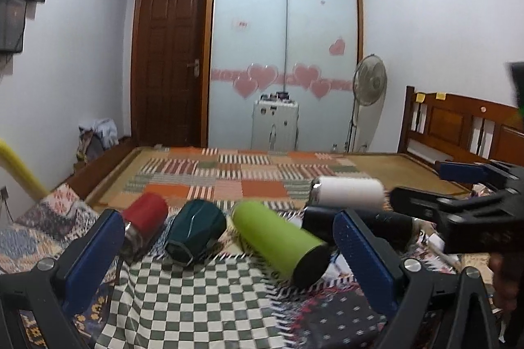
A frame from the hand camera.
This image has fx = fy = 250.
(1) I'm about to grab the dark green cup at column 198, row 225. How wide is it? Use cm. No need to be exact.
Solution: ~7 centimeters
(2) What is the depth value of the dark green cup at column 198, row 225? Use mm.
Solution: ~317 millimeters
